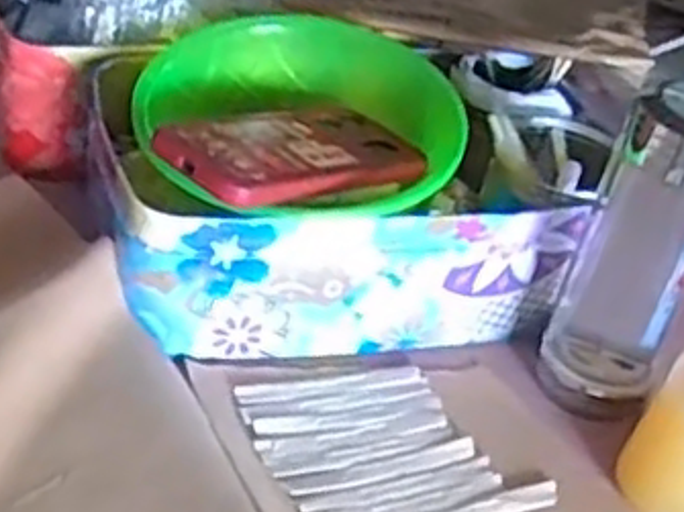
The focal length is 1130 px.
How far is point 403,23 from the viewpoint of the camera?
0.767 metres

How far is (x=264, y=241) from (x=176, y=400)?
0.321ft

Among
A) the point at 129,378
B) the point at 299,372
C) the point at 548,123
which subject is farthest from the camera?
the point at 548,123

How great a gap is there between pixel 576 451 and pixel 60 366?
28.8 centimetres

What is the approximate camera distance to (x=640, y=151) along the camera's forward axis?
1.963ft

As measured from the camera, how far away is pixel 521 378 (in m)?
0.683

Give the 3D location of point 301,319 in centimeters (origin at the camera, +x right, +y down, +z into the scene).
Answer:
(-2.4, 3.7, 65.5)

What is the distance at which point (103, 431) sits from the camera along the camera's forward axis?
55.4cm

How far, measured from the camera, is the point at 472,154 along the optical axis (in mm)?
712

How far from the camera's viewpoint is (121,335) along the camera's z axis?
61.6cm

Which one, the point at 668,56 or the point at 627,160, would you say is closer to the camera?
the point at 627,160

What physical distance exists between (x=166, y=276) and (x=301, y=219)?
79mm

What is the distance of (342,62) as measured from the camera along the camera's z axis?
74.4 cm

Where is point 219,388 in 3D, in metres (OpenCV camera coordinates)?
(-0.068, 0.074, 0.625)

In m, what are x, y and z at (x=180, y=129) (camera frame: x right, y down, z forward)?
(-0.089, -0.070, 0.626)

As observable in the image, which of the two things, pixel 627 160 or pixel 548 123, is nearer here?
pixel 627 160

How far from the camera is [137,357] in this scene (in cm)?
61.0

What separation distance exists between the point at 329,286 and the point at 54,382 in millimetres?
166

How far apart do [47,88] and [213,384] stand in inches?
9.47

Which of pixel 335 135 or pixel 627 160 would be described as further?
pixel 335 135

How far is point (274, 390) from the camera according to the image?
2.093ft

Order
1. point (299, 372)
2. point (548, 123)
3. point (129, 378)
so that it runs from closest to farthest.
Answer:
point (129, 378)
point (299, 372)
point (548, 123)

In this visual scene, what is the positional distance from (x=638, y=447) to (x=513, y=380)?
0.303ft
